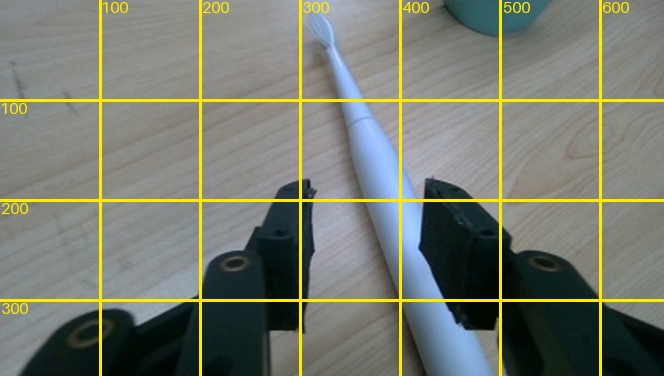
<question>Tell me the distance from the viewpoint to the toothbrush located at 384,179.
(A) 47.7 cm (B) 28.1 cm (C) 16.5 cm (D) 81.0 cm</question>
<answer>C</answer>
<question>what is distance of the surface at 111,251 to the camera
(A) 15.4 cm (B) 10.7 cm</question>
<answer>A</answer>
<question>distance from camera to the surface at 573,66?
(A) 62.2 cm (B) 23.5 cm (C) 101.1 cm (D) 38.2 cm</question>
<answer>B</answer>
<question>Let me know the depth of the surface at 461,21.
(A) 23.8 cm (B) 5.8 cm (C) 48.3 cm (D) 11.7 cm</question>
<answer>A</answer>
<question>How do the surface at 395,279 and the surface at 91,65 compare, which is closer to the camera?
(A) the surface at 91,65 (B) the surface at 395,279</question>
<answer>B</answer>
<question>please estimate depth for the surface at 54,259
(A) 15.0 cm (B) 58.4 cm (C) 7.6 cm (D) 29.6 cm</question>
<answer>A</answer>
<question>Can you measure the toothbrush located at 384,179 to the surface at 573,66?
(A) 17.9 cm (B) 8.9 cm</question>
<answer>A</answer>
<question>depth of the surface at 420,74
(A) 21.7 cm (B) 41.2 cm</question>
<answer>A</answer>
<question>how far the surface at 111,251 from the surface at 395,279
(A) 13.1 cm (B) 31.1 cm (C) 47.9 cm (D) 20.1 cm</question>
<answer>A</answer>
